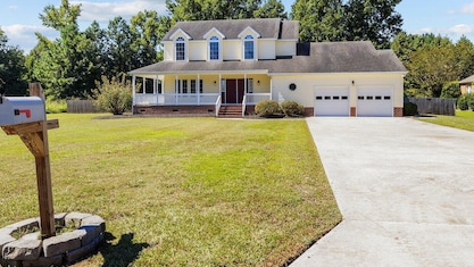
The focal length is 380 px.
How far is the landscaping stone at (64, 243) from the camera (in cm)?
328.0
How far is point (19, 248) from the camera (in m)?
3.170
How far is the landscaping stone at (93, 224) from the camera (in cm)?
374.2
